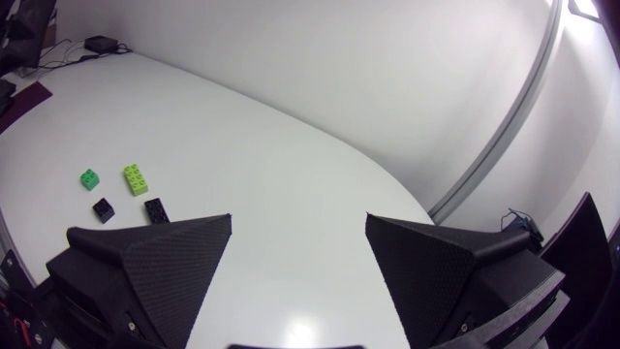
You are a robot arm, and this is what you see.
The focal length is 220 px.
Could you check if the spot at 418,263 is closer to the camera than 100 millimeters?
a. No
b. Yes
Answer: b
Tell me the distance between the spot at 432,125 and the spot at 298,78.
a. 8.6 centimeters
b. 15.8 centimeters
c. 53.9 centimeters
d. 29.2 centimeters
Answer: c
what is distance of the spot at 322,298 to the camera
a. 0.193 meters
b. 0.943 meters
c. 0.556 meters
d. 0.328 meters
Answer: d
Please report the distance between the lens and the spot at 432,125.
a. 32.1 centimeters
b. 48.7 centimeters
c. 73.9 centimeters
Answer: c
